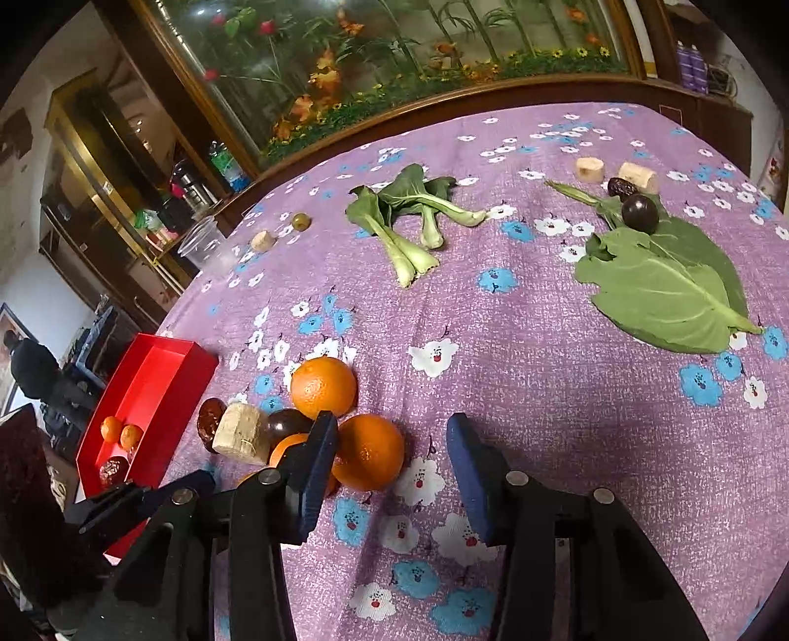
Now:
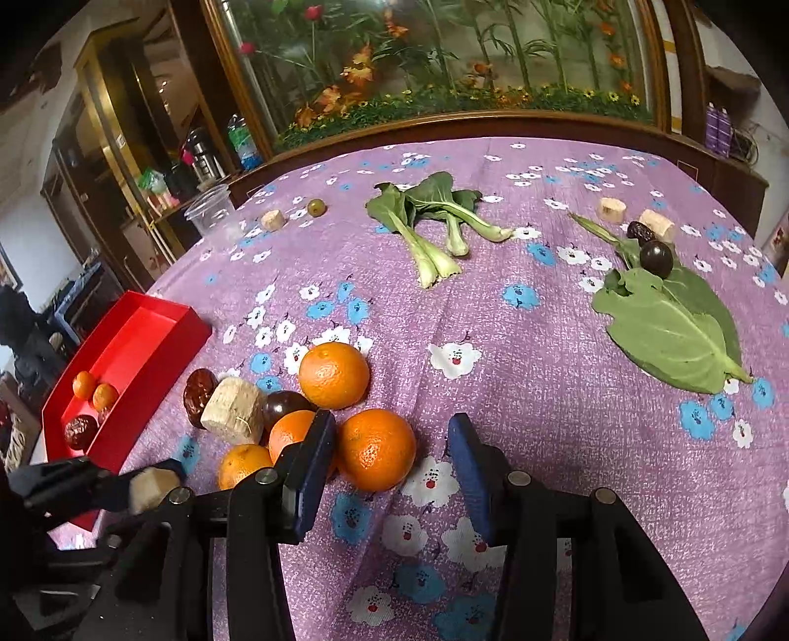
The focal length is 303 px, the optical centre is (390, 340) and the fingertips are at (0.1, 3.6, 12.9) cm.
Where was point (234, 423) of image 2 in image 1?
[240, 445]
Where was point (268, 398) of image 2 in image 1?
[268, 418]
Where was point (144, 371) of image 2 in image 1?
[162, 407]
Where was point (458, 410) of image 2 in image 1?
[444, 408]
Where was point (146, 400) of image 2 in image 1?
[168, 434]
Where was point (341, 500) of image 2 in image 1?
[341, 505]
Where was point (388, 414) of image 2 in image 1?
[375, 419]
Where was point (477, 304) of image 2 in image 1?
[454, 296]
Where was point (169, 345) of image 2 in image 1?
[180, 380]
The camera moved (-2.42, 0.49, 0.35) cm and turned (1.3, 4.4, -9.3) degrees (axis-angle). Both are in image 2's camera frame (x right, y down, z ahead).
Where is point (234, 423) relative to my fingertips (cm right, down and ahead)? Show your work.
Match in image 1: (240, 445)
Lens distortion: too large to triangulate
Estimated depth ~ 13.4 cm
Right of the camera ~ -7.8 cm
Down from the camera ~ 4.2 cm
From the fingertips = (right, down, depth) - fingertips = (-7.8, 4.2, 13.4) - (0.1, 3.6, 12.9) = (-7.9, 0.6, 0.5) cm
Between the fingers? no
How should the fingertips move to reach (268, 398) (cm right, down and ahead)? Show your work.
Match in image 1: (268, 418)
Lens distortion: too large to triangulate
Estimated depth ~ 14.4 cm
Right of the camera ~ -6.2 cm
Down from the camera ~ 3.0 cm
From the fingertips = (right, down, depth) - fingertips = (-6.2, 3.0, 14.4) - (0.1, 3.6, 12.9) = (-6.3, -0.6, 1.5) cm
Between the fingers? no
